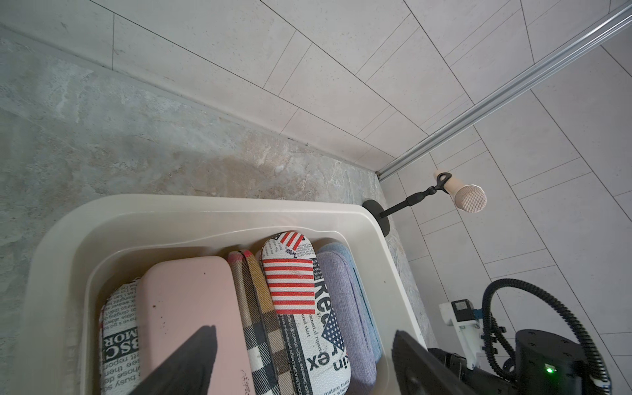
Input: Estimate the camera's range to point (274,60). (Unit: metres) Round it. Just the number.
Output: 0.42
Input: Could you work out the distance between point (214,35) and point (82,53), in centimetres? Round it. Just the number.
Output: 19
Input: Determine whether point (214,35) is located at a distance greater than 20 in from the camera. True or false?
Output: false
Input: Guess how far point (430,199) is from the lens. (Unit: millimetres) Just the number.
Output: 771
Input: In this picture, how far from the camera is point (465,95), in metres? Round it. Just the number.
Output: 0.58
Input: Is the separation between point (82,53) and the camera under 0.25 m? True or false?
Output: false
